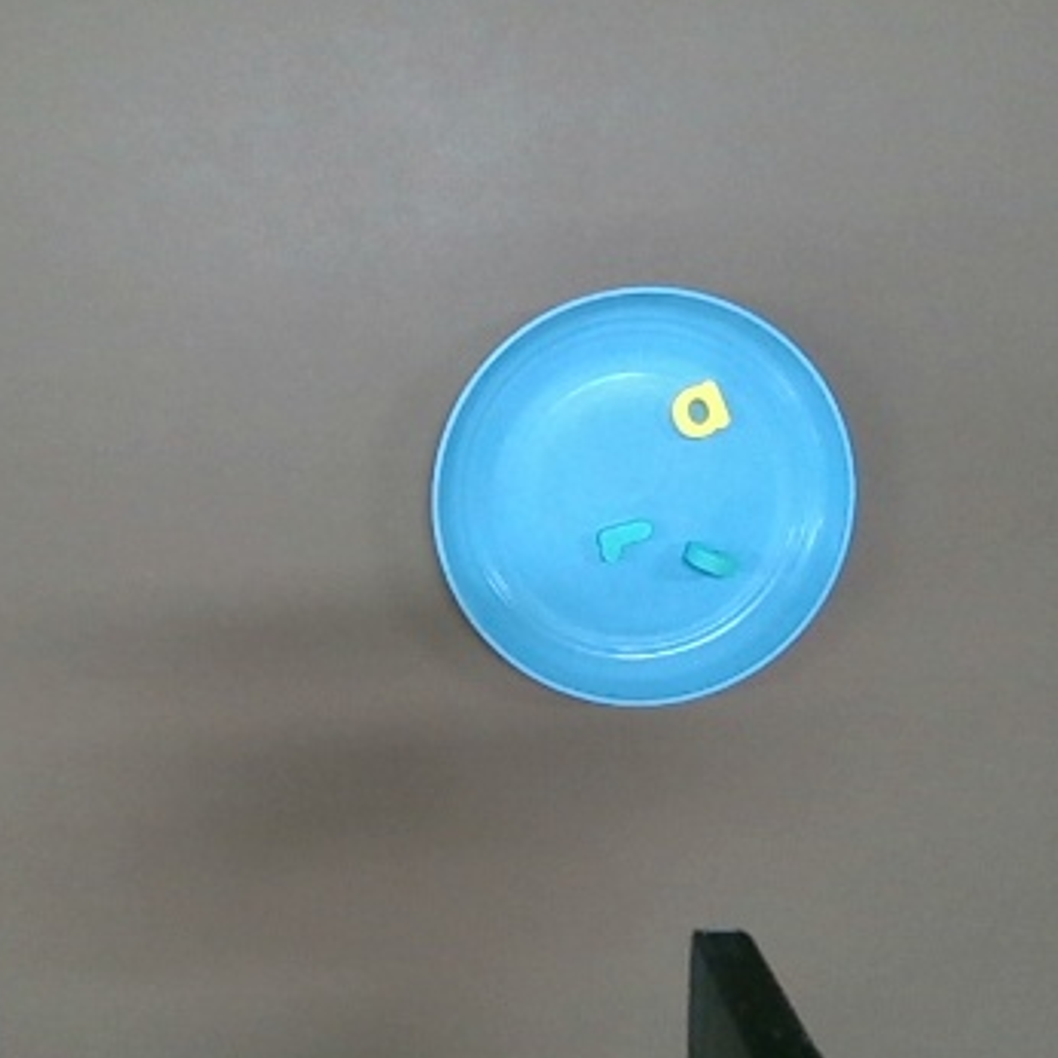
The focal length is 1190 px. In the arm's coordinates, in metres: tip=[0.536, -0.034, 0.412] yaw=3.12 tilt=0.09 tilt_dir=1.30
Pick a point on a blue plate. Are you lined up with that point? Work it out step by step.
Blue plate: pixel (576, 487)
Going straight down, the gripper lands at: (417, 485)
Error right in the picture ≈ 0.076 m
Error up in the picture ≈ -0.001 m
Picture right, in the arm's axes = (cos(yaw), sin(yaw)) = (cos(3.12), sin(3.12)) = (-1.000, 0.022)
Picture up, in the arm's axes = (-sin(yaw), cos(yaw)) = (-0.022, -1.000)
Move = error right × picture right + error up × picture up = 0.076 × (-1.000, 0.022) + (-0.001) × (-0.022, -1.000) = (-0.076, 0.003) m
Goal = tip + move = (0.536, -0.034) + (-0.076, 0.003) = (0.460, -0.031) m
Length of the move = √((-0.076)² + 0.003²) = 0.076 m
Lined up (within 0.02 m)? 0.076 ≥ 0.02, so no
